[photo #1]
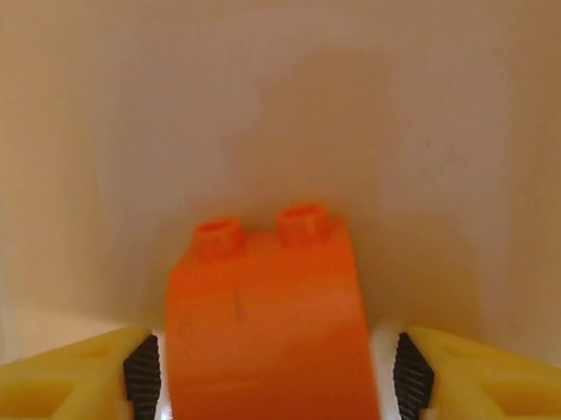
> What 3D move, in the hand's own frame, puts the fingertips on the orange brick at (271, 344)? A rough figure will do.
left: 0 centimeters, up: 2 centimeters and back: 2 centimeters
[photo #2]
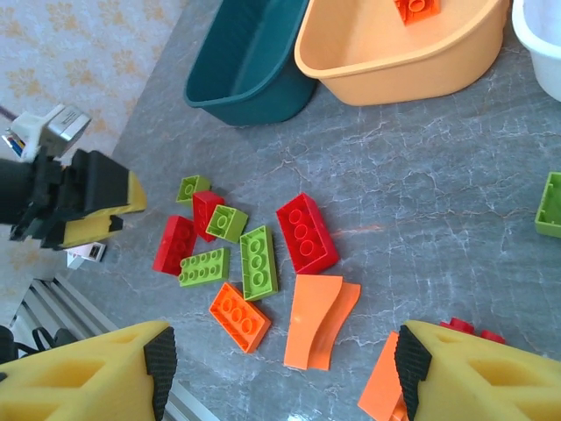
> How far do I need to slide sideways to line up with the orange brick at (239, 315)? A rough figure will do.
left: 4 centimeters
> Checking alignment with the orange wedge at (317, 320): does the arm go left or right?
right
